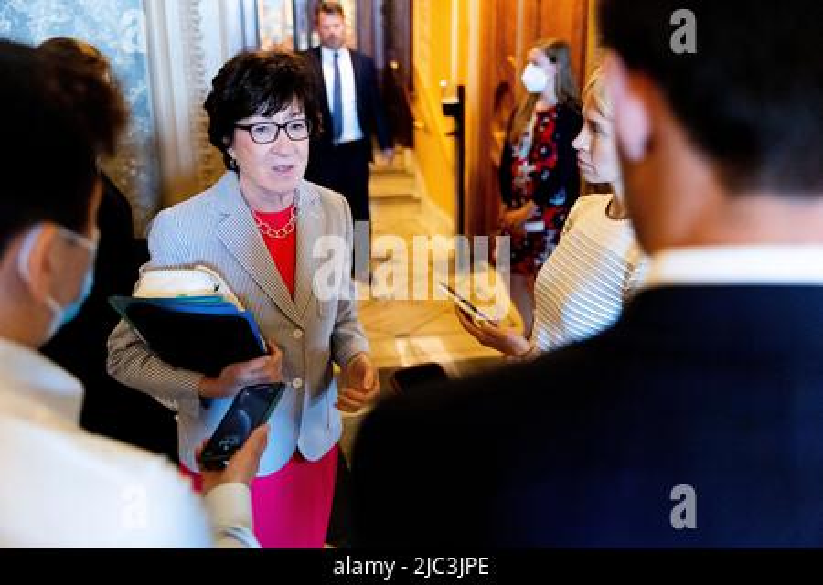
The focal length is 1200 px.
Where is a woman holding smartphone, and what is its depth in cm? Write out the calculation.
Location: (582, 253)
Endpoints: (549, 348), (600, 74)
Size in the image = sqrt((600 - 549)^2 + (348 - 74)^2) = 279 px
Real size: about 50.6 cm
Depth = focal length * real size / size in the image = 1200 * 50.6 / 279 = 217.6 cm
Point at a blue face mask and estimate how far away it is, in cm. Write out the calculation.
Location: (86, 282)
Endpoints: (59, 227), (66, 322)
Size in the image = sqrt((66 - 59)^2 + (322 - 227)^2) = 95 px
Real size: about 11.3 cm
Depth = focal length * real size / size in the image = 1200 * 11.3 / 95 = 142.7 cm
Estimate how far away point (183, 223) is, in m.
2.168
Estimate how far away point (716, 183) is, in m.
1.281
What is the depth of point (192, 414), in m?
2.160
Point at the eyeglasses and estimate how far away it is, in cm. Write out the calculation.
Location: (275, 130)
Endpoints: (235, 127), (309, 130)
Size in the image = sqrt((309 - 235)^2 + (130 - 127)^2) = 74 px
Real size: about 13.9 cm
Depth = focal length * real size / size in the image = 1200 * 13.9 / 74 = 225.4 cm
